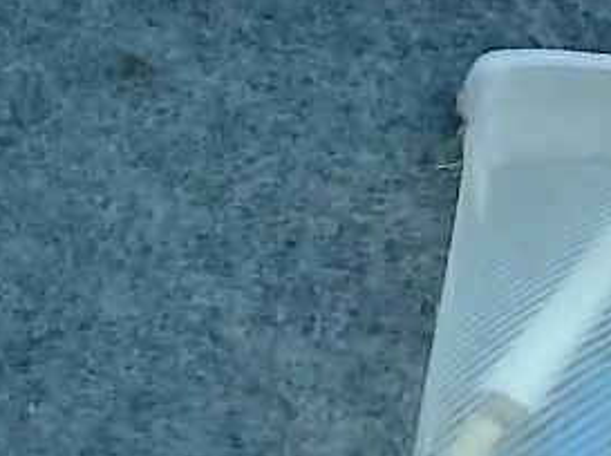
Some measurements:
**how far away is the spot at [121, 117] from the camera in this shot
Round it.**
28 cm.

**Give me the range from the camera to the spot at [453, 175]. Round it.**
26 cm.

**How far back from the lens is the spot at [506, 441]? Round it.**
24 cm.

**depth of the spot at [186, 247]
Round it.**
27 cm.

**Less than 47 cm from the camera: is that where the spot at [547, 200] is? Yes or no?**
Yes.

